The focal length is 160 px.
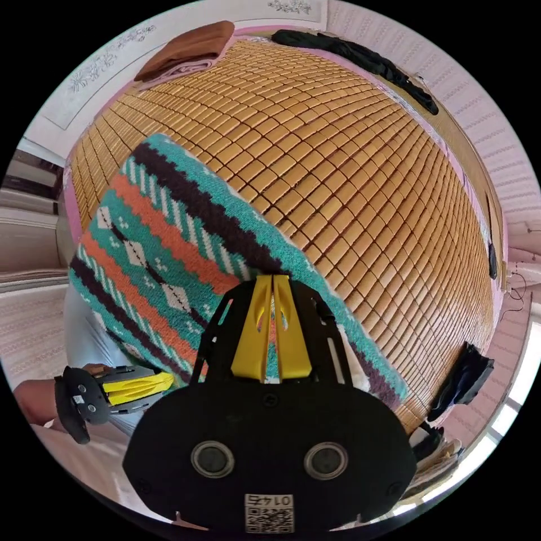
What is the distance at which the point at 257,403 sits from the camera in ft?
0.14

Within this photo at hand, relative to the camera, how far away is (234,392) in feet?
0.15

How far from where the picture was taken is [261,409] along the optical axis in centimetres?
4.1

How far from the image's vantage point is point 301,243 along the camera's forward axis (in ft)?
0.51

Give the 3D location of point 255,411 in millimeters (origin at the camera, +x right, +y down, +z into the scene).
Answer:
(-6, 44, 40)

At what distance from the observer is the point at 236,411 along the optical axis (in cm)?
4.0

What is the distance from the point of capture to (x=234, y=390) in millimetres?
47

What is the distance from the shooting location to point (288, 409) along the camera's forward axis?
0.04 meters

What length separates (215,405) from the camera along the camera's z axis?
4.1cm

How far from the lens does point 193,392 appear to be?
44 millimetres
